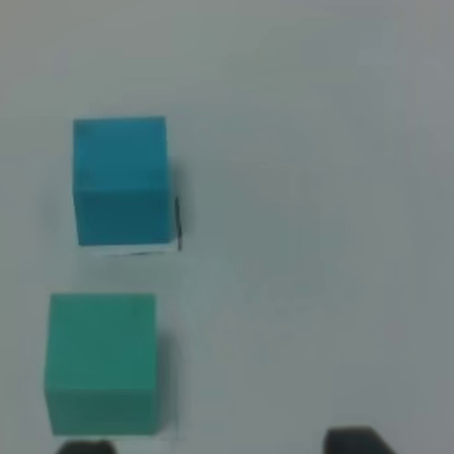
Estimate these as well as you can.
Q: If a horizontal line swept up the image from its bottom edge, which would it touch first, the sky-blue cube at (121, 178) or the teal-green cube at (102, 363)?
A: the teal-green cube
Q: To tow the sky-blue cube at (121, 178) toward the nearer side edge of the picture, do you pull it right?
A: no
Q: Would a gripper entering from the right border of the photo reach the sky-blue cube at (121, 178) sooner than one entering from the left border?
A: no
